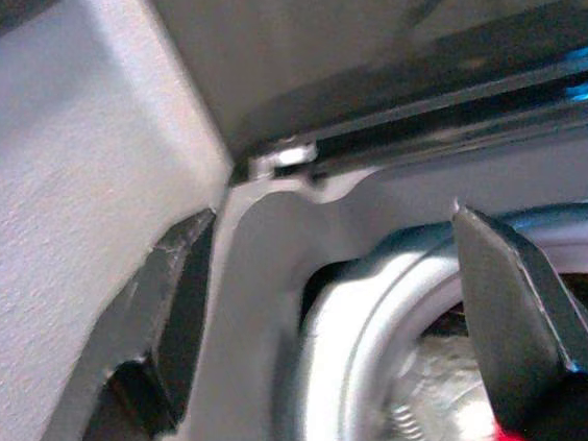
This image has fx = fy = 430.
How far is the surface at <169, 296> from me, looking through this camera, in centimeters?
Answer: 7.4 cm
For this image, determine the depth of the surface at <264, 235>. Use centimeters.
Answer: 28.4 cm
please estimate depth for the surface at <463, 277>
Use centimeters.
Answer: 10.4 cm
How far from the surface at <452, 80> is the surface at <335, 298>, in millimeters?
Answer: 193 mm
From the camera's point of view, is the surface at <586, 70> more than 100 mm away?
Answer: yes
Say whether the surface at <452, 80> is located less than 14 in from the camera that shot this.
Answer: yes
